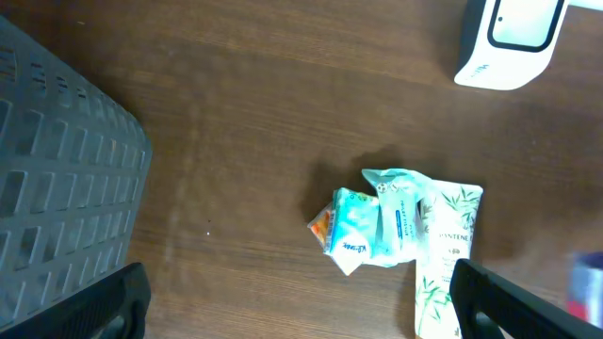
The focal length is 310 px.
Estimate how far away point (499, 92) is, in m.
0.407
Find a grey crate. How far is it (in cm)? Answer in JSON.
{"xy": [76, 145], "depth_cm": 22.8}
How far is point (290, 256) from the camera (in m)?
0.383
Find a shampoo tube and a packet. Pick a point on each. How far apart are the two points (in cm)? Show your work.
Shampoo tube: at (448, 203), depth ≈ 37.0 cm
Packet: at (399, 184), depth ≈ 35.4 cm
Offset in the image plane ≈ 7.1 cm
Depth offset = 37.0 - 35.4 = 1.6 cm
Total distance = sqrt(offset in the image plane^2 + depth offset^2) = sqrt(7.1^2 + 1.6^2) = 7.3 cm
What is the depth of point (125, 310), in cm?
8.4
